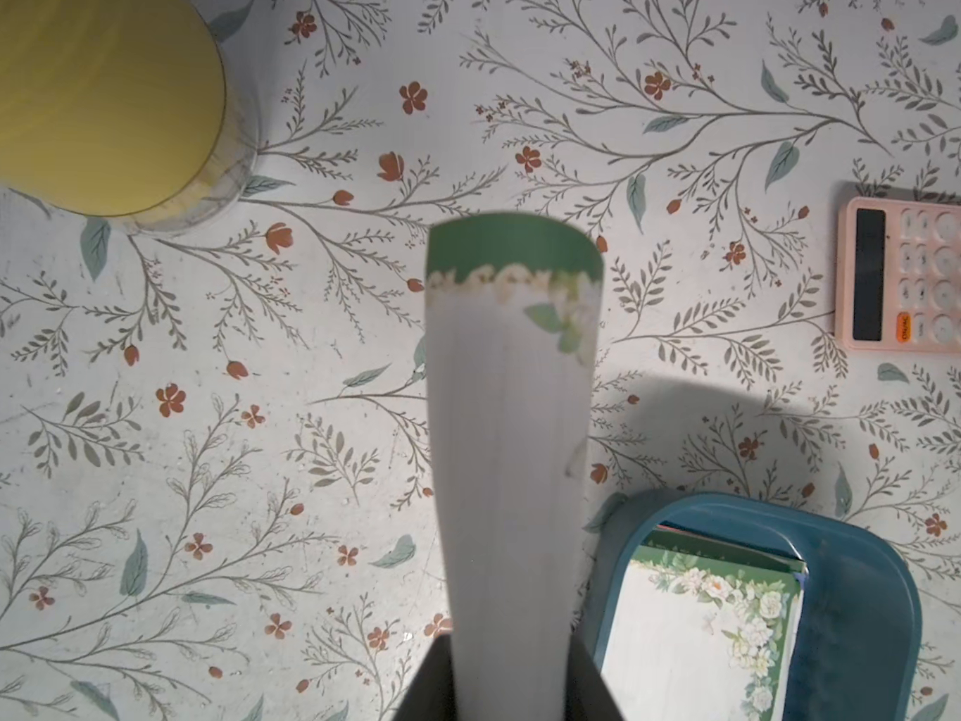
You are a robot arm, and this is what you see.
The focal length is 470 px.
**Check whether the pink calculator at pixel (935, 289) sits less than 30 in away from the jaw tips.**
Yes

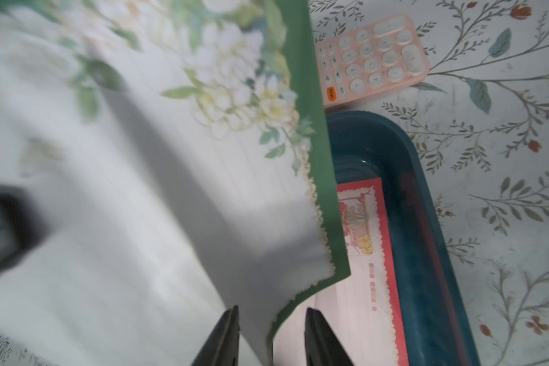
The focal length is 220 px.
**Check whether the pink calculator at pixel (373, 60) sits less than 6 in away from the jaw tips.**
No

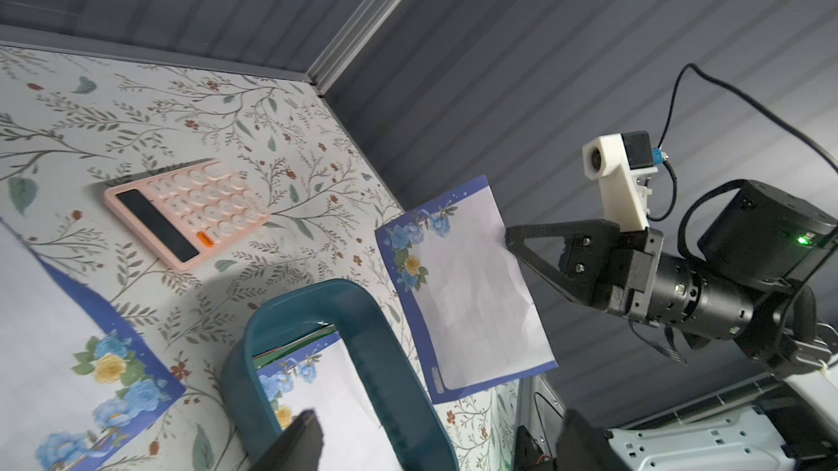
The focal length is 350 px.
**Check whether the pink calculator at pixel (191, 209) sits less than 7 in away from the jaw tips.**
No

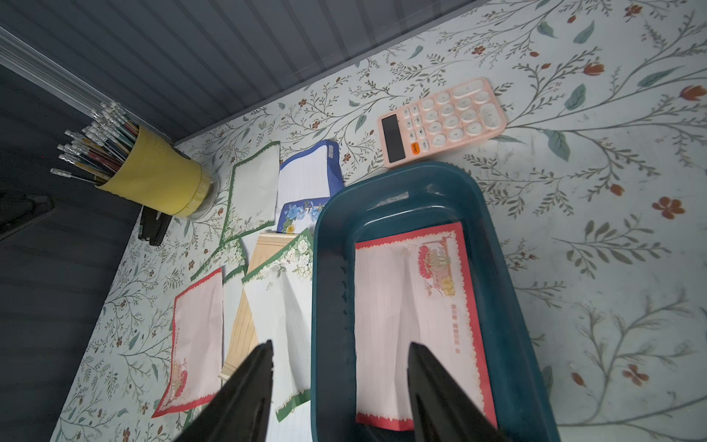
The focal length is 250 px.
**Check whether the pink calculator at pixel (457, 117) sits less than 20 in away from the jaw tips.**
Yes

